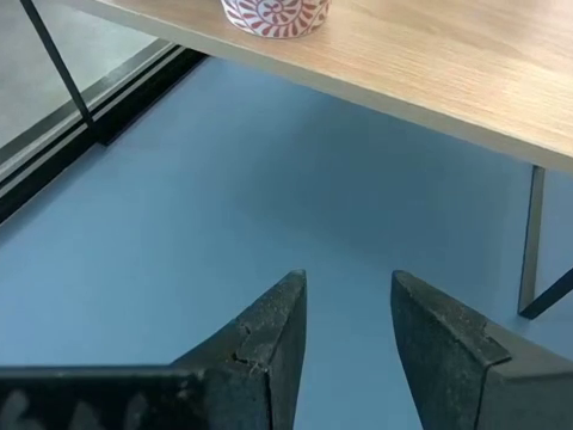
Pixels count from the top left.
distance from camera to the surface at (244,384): 2 inches
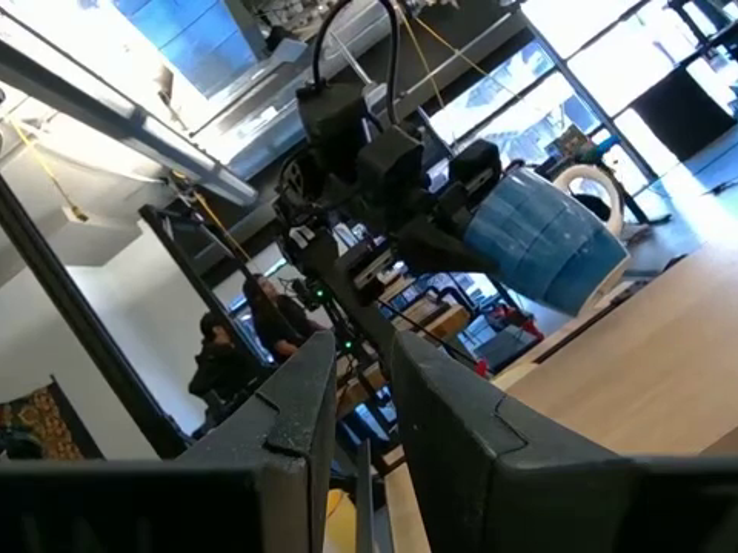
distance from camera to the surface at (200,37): 104 inches
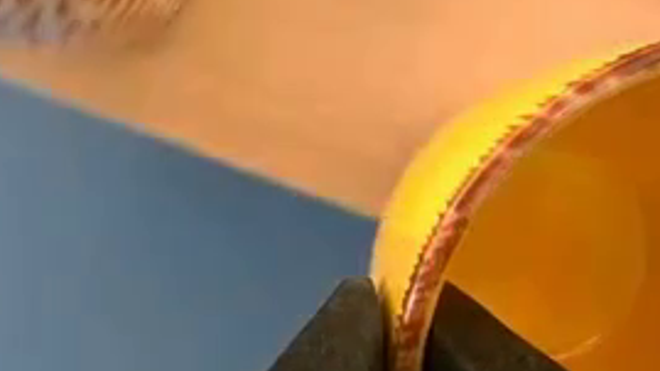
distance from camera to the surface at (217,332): 14 inches
